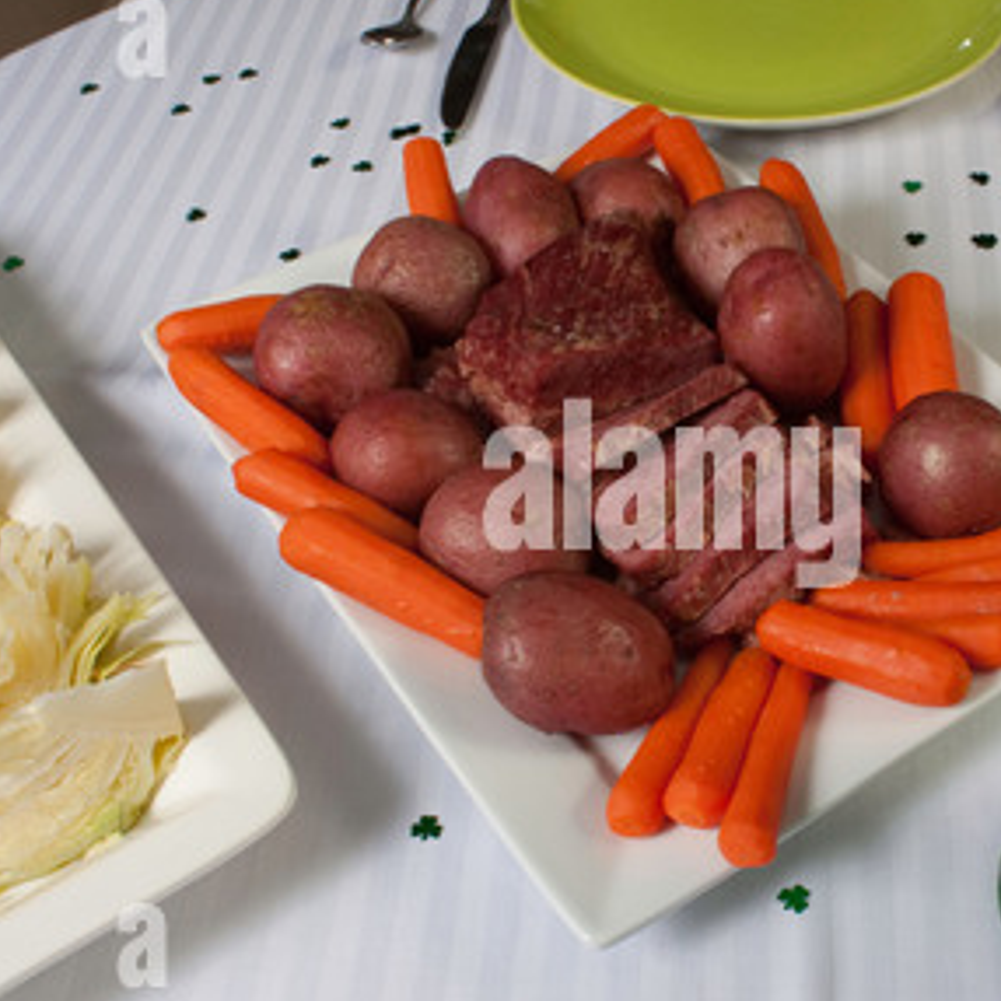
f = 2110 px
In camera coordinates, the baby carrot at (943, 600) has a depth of 63.7 centimetres.
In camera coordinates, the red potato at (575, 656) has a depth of 59.9 centimetres.
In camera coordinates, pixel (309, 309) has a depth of 69.4 centimetres.
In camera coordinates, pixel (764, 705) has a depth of 62.1 centimetres.
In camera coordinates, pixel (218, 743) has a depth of 60.5 centimetres.
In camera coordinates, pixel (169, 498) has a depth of 71.9 centimetres.
